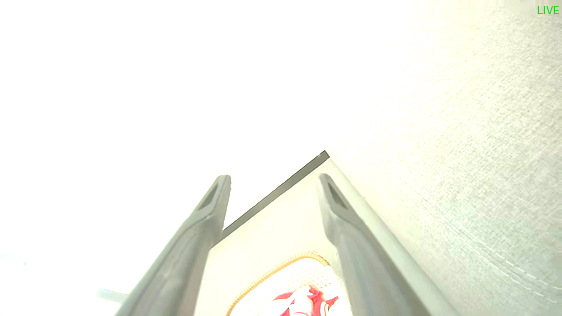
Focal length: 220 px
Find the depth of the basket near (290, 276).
The scene depth at the basket near (290, 276) is 0.500 meters.
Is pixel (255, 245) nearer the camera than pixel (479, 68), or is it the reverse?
Of pixel (255, 245) and pixel (479, 68), the shallower in depth is pixel (479, 68).
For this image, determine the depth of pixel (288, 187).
The scene depth at pixel (288, 187) is 0.810 meters.
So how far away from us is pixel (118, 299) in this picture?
The scene depth at pixel (118, 299) is 0.878 meters.
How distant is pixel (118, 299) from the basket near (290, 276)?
A straight line from the basket near (290, 276) to pixel (118, 299) would be 0.861 meters long.
